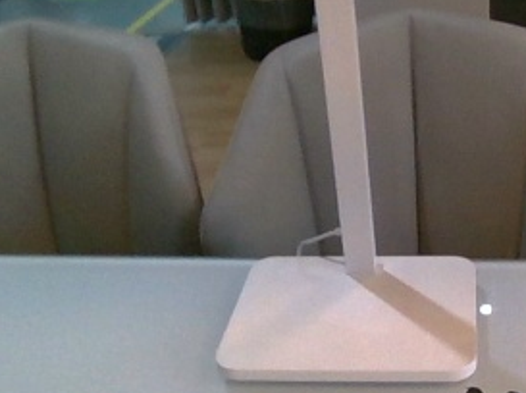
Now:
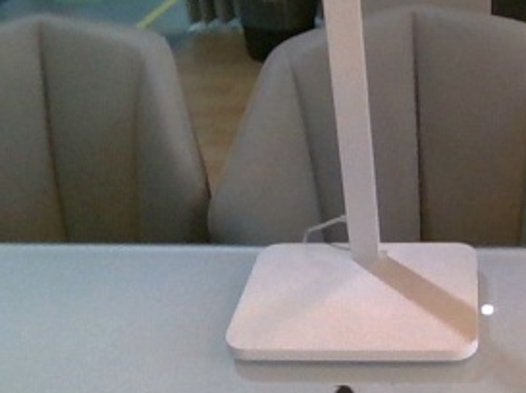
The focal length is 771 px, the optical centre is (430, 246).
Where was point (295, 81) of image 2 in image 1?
[290, 89]
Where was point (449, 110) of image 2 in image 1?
[447, 118]
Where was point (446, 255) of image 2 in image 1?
[443, 269]
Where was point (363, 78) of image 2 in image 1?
[357, 89]
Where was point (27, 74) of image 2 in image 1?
[16, 80]
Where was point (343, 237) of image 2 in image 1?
[338, 251]
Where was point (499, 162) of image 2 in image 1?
[499, 171]
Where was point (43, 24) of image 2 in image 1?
[32, 28]
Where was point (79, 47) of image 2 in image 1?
[69, 53]
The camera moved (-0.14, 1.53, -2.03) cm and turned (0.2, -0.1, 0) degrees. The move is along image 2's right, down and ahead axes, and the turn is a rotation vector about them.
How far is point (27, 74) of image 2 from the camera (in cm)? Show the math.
Same point in image 1: (16, 80)
Lens distortion: small
Corrected for the turn = (16, 80) rotated by (-0.2, 0.1, 0) degrees = (18, 83)
Shift in x = 18 - 27 = -9 px, too small to triangulate
Depth ≈ 97.5 cm
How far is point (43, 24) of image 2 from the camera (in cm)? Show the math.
Same point in image 1: (32, 28)
Lens distortion: small
Corrected for the turn = (32, 28) rotated by (-0.2, 0.1, 0) degrees = (34, 31)
Shift in x = 34 - 43 = -9 px, too small to triangulate
Depth ≈ 97.8 cm
